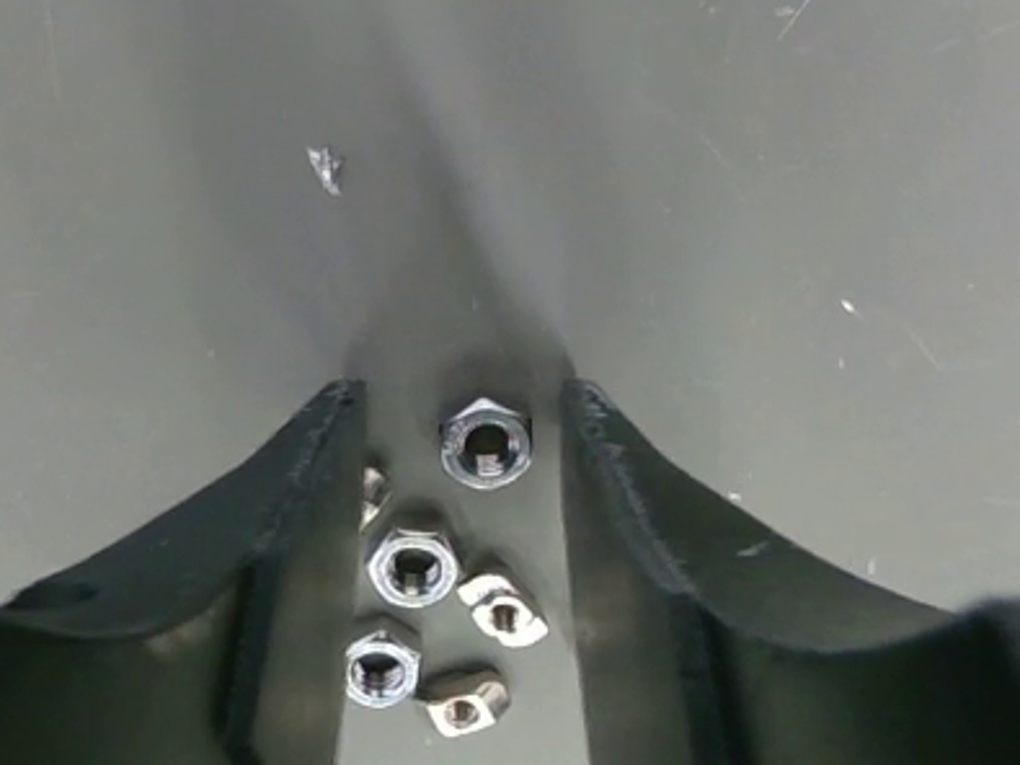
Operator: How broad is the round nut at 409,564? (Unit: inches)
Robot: Roughly 0.5 inches
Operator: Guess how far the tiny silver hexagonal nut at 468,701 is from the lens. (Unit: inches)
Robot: Roughly 6.4 inches
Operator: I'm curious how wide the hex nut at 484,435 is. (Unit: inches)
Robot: Roughly 0.5 inches
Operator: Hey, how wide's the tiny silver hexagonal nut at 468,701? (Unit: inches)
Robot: Roughly 0.5 inches
